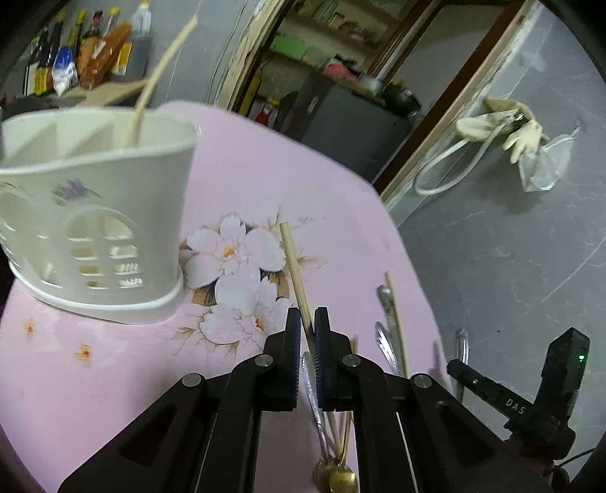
(1) Estimate how far from the lens the point at x=176, y=334 is. Tell me briefly.
Solution: It's roughly 14.4 centimeters from the lens.
(2) is the point at x=131, y=200 nearer to camera compared to the chopstick @ x=297, y=273
Return a boolean. If something is missing from the image, reply absent.
Solution: True
